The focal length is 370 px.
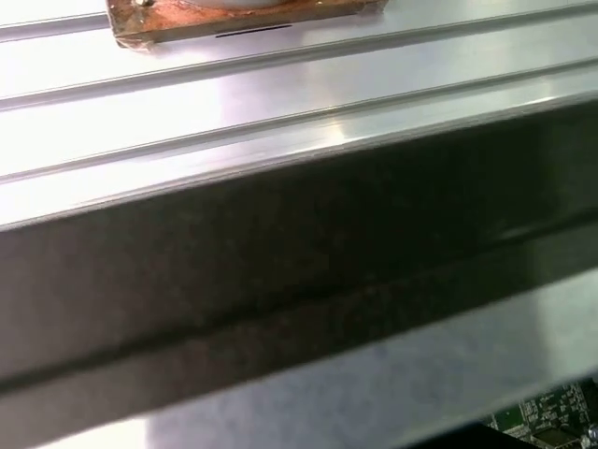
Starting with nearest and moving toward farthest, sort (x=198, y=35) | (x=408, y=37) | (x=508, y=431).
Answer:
(x=508, y=431) → (x=198, y=35) → (x=408, y=37)

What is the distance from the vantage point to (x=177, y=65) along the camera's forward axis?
201 mm

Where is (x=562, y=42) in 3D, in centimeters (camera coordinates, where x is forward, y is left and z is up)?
(24.0, -17.4, 12.2)

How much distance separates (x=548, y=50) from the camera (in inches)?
9.37

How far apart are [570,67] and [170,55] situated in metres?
0.250

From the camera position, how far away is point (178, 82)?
7.89 inches

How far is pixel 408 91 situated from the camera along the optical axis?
0.723ft

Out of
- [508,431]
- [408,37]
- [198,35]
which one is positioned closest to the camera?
[508,431]

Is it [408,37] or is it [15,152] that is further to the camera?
[408,37]

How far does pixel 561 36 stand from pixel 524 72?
0.132ft

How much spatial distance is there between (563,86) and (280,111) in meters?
0.183

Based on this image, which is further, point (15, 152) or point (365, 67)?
point (365, 67)

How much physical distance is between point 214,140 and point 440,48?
150 millimetres

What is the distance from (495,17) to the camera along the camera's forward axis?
0.235 meters

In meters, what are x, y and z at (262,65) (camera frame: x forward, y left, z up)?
(0.209, 0.020, 0.092)

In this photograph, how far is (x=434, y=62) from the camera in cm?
22.5

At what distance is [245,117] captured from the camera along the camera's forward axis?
20.4 centimetres

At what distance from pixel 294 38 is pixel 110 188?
132mm

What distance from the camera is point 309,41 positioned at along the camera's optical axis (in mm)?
215

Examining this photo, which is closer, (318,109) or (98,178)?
(98,178)

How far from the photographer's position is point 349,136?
0.212 meters

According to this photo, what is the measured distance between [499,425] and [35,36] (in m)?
0.305

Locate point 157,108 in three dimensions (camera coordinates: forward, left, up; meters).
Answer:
(0.197, 0.075, 0.064)
